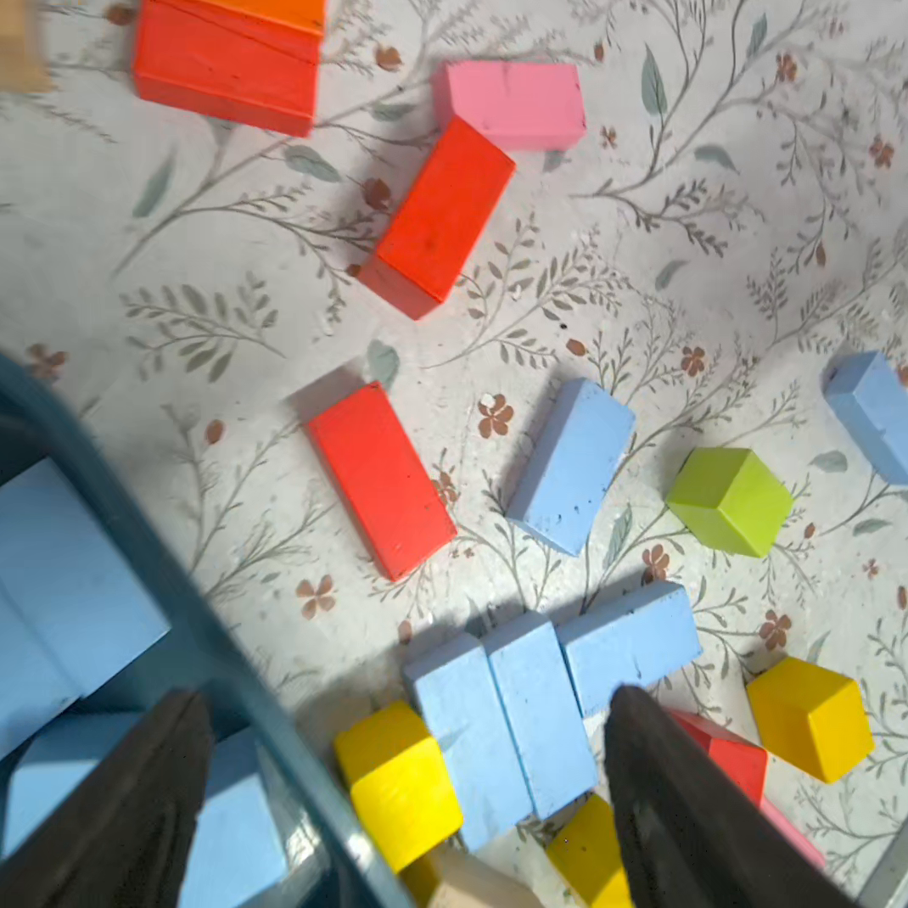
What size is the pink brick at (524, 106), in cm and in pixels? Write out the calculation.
True size ~ 6.0 cm
Edge pixels: (434, 103), (583, 108)
Apparent size = sqrt((583 - 434)**2 + (108 - 103)**2) = 149 px
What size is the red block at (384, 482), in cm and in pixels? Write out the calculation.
True size ~ 5.8 cm
Edge pixels: (341, 402), (425, 559)
Apparent size = sqrt((425 - 341)**2 + (559 - 402)**2) = 178 px
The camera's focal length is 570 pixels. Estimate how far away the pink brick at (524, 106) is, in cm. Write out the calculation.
Distance = focal length * true size / apparent size = 570 * 6.0 / 149 = 23.0 cm
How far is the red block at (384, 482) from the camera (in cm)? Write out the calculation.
Distance = focal length * true size / apparent size = 570 * 5.8 / 178 = 18.6 cm
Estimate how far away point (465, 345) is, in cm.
21.9
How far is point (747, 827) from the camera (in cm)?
6.4
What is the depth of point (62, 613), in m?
0.156
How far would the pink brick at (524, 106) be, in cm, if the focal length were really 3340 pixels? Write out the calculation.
Distance = focal length * true size / apparent size = 3340 * 6.0 / 149 = 134.5 cm
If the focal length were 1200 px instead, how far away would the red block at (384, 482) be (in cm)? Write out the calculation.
Distance = focal length * true size / apparent size = 1200 * 5.8 / 178 = 39.1 cm
